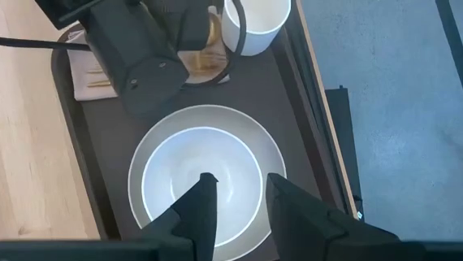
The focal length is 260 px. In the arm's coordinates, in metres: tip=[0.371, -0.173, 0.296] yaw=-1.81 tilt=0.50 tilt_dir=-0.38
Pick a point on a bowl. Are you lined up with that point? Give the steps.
Bowl: at (172, 163)
Going straight down, the gripper lands at: (203, 183)
Error right in the image: about -0.046 m
Error up in the image: about 0.028 m
Image right, in the arm's axes = (cos(yaw), sin(yaw)) = (cos(-1.81), sin(-1.81)) = (-0.237, -0.972)
Image up, in the arm's axes = (-sin(yaw), cos(yaw)) = (0.972, -0.237)
Move = error right * image right + error up * image up = -0.046 * (-0.237, -0.972) + 0.028 * (0.972, -0.237) = (0.038, 0.038) m
Goal = tip + move = (0.371, -0.173) + (0.038, 0.038) = (0.409, -0.135) m
Length of the move = sqrt(0.038^2 + 0.038^2) = 0.054 m
Lined up (within 0.02 m)? 0.054 >= 0.02, so no
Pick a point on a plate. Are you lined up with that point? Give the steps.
Plate: at (135, 184)
Going straight down, the gripper lands at: (203, 183)
Error right in the image: about -0.098 m
Error up in the image: about -0.001 m
Image right, in the arm's axes = (cos(yaw), sin(yaw)) = (cos(-1.81), sin(-1.81)) = (-0.237, -0.972)
Image up, in the arm's axes = (-sin(yaw), cos(yaw)) = (0.972, -0.237)
Move = error right * image right + error up * image up = -0.098 * (-0.237, -0.972) + (-0.001) * (0.972, -0.237) = (0.022, 0.095) m
Goal = tip + move = (0.371, -0.173) + (0.022, 0.095) = (0.393, -0.078) m
Length of the move = sqrt(0.022^2 + 0.095^2) = 0.098 m
Lined up (within 0.02 m)? 0.098 >= 0.02, so no
